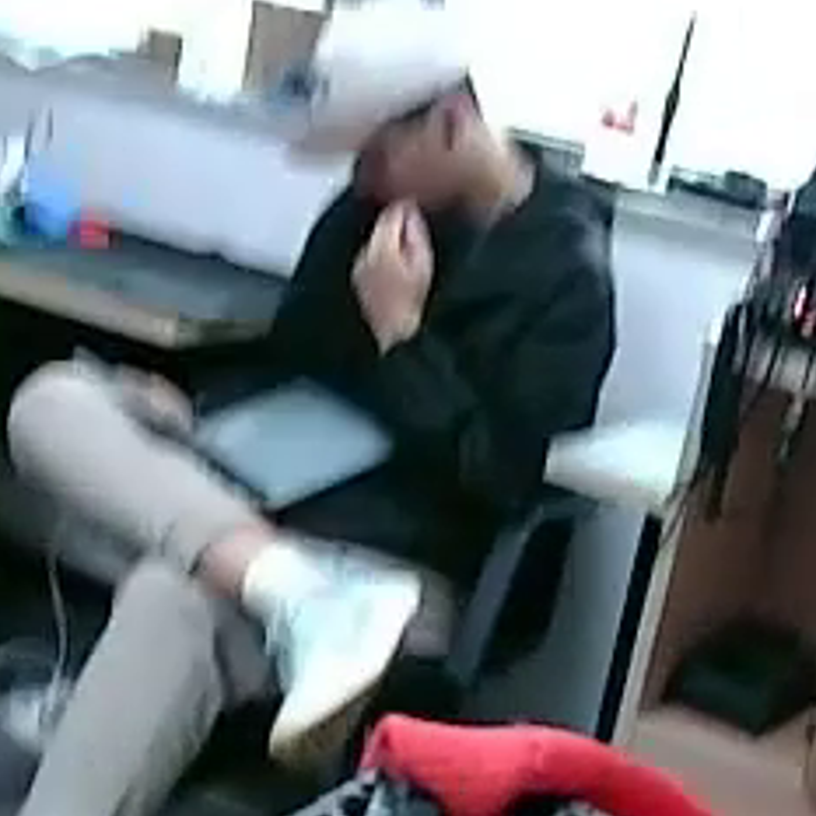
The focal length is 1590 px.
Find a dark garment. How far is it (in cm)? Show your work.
Position in the image: (506, 365)
Opposite edges: (374, 548), (480, 229)
Size in pixels = √((480 - 374)² + (548 - 229)²) = 336 px
True size ≈ 36.8 cm
Distance from the camera = focal length × true size / size in pixels = 1590 × 36.8 / 336 = 174.1 cm
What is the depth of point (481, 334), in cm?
169.3
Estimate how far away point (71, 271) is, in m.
2.034
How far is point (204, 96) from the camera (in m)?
2.254
